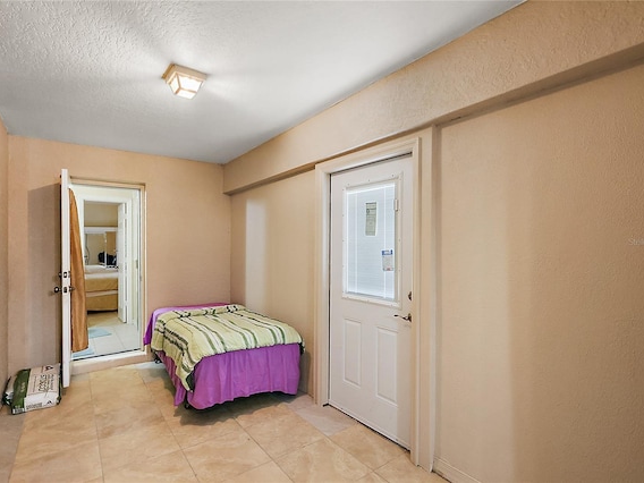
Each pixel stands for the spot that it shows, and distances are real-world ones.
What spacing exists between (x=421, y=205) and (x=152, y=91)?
76.5 inches

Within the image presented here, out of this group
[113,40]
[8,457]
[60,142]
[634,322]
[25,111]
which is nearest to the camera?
[634,322]

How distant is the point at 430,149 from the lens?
6.91 ft

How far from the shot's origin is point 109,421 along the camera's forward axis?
8.63 feet

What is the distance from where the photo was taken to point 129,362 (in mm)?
3873

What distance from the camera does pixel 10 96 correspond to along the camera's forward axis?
2405 mm

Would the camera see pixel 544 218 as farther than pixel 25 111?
No

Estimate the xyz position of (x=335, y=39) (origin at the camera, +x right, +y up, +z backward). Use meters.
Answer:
(0.06, 1.04, -1.82)

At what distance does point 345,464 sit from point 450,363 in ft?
2.95

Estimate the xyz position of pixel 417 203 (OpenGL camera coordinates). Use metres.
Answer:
(0.57, 0.23, -2.17)

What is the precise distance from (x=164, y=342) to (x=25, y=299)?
4.78 feet

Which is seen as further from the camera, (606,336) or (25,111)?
(25,111)

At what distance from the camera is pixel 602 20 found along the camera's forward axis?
4.61 ft

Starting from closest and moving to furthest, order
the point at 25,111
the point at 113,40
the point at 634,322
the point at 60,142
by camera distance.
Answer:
the point at 634,322 < the point at 113,40 < the point at 25,111 < the point at 60,142

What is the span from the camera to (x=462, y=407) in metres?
2.01

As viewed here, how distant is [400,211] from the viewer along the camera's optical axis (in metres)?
2.39

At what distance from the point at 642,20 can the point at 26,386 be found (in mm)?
4436

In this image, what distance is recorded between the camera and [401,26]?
1.75 metres

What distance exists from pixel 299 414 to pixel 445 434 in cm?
118

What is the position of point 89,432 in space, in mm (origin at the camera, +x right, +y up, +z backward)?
(-1665, -1364, -2459)

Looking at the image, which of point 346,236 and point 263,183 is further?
point 263,183

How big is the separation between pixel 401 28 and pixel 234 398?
277 cm

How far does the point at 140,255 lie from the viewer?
410 centimetres
